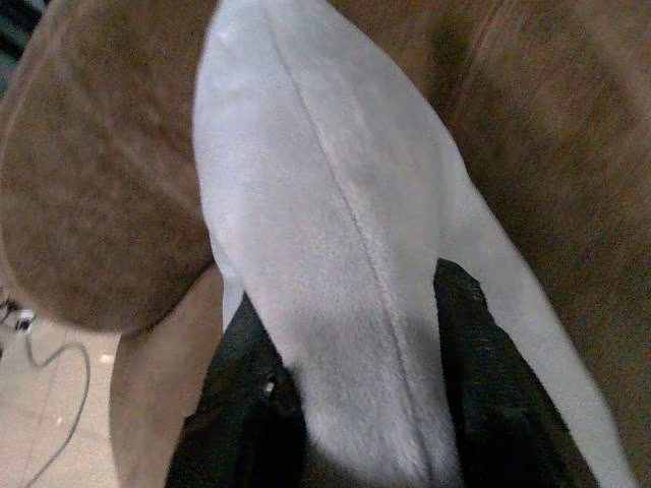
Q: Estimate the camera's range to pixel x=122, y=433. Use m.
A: Estimated at 0.600 m.
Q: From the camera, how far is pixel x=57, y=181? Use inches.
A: It's roughly 18.2 in from the lens.
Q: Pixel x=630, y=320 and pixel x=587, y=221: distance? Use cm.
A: 4.6 cm
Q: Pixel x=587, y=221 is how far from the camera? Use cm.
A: Close to 18.5 cm.
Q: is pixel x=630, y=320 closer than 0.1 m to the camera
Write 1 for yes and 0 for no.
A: 0
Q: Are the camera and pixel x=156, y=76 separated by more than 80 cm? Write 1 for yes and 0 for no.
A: 0
